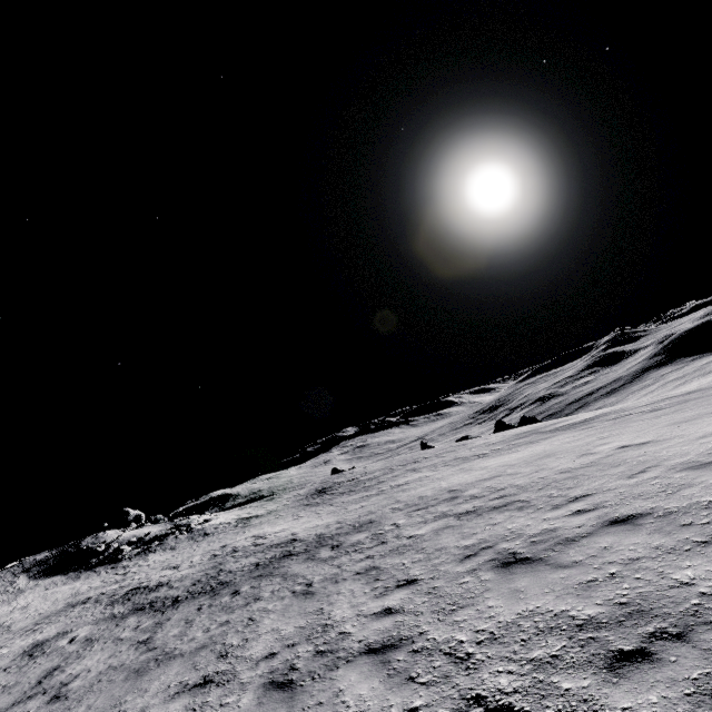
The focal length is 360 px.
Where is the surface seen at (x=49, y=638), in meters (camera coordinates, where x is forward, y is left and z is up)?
(15.78, 13.59, -12.50)

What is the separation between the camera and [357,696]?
4.23 metres

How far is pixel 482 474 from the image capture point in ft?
51.4

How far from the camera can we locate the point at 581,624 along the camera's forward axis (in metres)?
3.83

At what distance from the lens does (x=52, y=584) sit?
3372 cm

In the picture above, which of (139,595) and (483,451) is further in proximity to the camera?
(483,451)

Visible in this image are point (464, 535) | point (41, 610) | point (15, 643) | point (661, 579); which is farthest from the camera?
point (41, 610)

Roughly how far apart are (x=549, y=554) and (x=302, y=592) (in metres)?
6.61

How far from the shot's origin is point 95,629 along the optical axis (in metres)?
14.9

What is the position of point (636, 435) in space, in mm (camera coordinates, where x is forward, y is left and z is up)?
(11633, -9179, -2599)

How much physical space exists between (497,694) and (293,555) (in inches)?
508

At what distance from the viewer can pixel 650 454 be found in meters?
8.77

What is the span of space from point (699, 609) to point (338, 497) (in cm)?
2808

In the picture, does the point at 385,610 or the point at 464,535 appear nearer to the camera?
the point at 385,610

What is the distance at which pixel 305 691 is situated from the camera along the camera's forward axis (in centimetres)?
482

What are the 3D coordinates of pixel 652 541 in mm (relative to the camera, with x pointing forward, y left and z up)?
(4766, -3969, -2480)

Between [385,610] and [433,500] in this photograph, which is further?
[433,500]

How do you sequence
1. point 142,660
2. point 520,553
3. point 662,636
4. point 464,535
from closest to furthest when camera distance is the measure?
1. point 662,636
2. point 520,553
3. point 464,535
4. point 142,660

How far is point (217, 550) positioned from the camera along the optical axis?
2550cm

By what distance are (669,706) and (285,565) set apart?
1298cm

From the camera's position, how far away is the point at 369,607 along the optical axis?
665cm

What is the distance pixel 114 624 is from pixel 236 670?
12.4 m

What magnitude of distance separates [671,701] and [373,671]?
10.7ft
